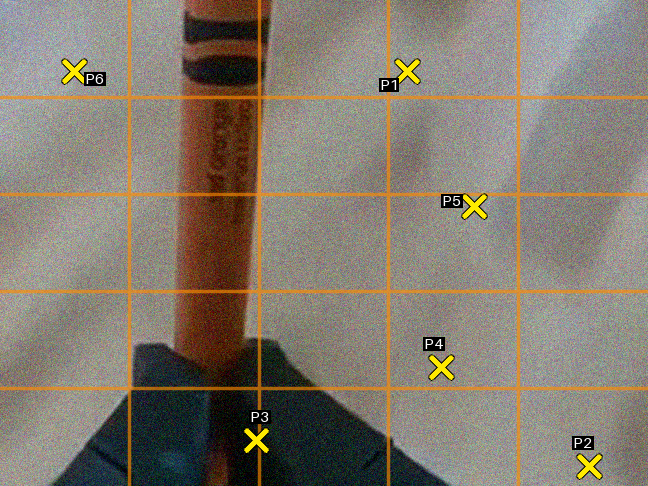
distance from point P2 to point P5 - 108 millimeters
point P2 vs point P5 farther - point P5
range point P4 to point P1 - 151 millimeters
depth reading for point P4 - 306 millimeters
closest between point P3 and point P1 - point P3
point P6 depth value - 365 millimeters
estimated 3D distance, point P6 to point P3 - 319 millimeters
